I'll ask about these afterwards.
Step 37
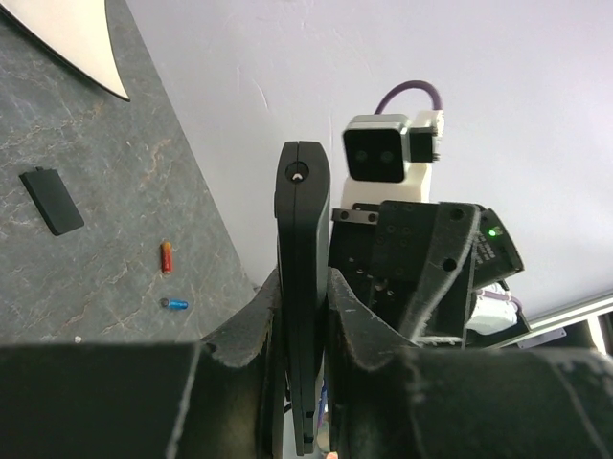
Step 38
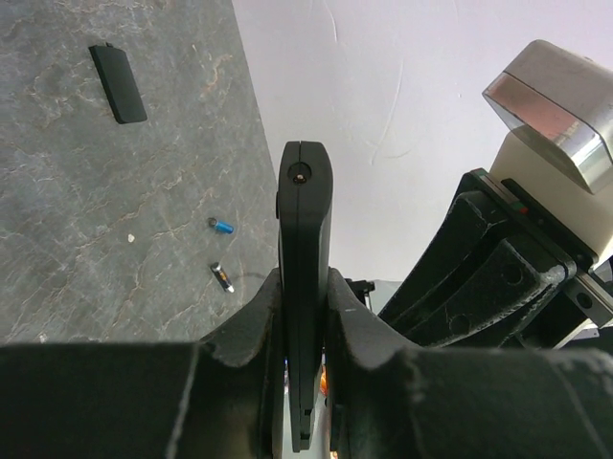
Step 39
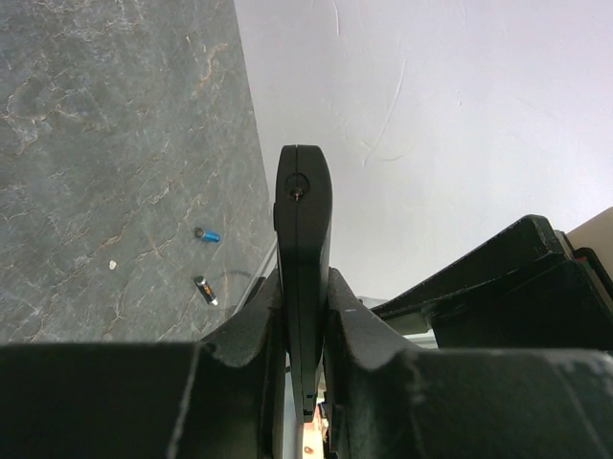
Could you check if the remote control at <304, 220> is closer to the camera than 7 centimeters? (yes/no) No
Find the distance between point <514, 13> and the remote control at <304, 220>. 72 centimeters
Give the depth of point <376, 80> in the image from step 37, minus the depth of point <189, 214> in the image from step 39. 35 centimeters
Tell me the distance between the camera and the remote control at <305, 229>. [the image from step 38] 9 centimeters
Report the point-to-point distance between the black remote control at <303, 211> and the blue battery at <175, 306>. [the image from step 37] 41 centimeters
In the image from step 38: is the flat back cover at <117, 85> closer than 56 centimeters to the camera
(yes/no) Yes
